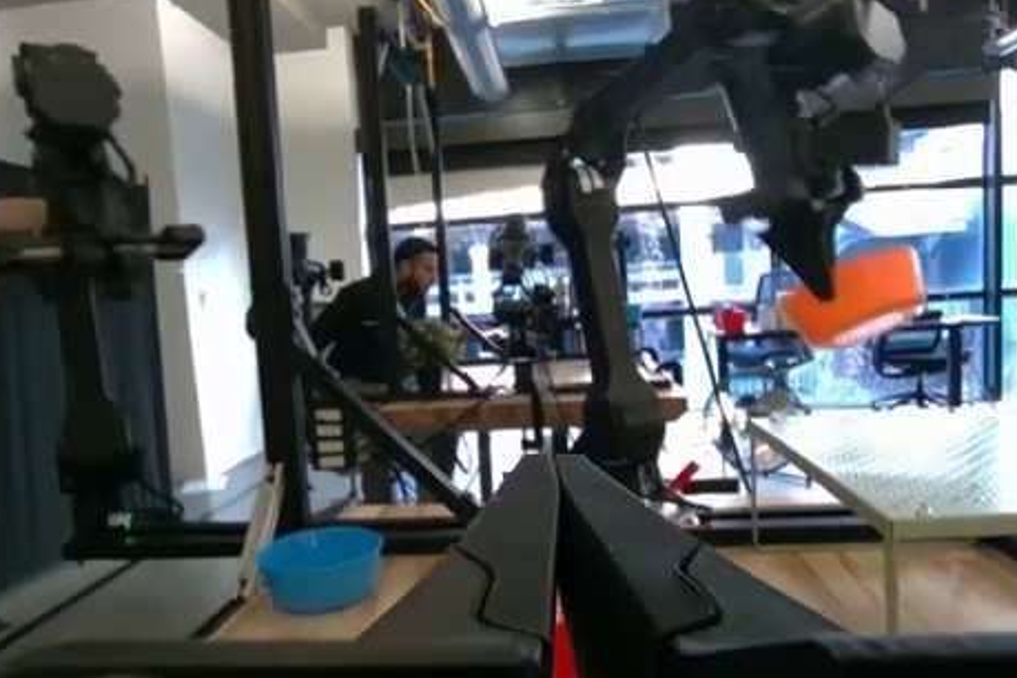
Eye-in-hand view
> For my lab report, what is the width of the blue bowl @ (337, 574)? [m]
~0.109 m
